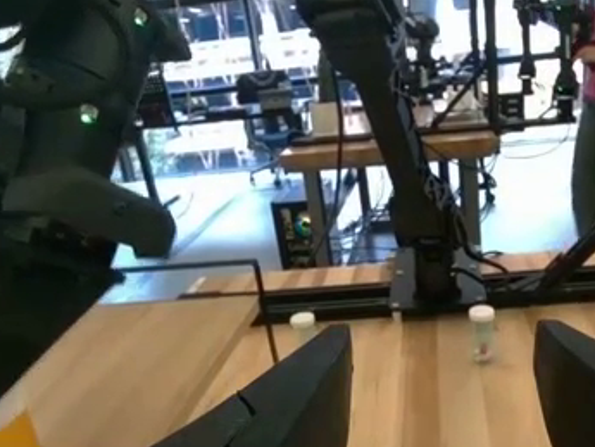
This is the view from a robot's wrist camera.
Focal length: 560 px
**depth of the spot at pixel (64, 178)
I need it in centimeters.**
22.1 centimeters

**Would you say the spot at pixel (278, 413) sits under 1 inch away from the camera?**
No

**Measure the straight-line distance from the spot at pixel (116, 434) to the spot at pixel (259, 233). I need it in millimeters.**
3295 millimeters

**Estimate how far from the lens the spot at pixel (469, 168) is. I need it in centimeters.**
199.3 centimeters

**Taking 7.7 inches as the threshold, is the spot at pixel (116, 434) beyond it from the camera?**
Yes

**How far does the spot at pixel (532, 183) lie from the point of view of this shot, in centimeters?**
377.0 centimeters

